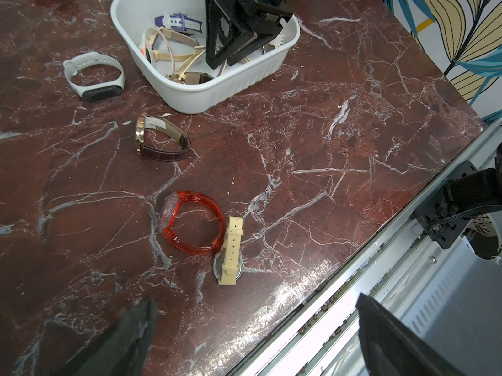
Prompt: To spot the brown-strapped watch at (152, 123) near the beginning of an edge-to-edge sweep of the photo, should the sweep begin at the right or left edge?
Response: Left.

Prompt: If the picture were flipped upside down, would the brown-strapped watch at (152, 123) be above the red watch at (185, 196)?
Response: No.

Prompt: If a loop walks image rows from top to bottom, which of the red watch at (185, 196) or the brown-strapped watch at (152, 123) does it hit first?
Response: The brown-strapped watch.

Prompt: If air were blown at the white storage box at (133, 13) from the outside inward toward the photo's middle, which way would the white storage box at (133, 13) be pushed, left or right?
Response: Right.

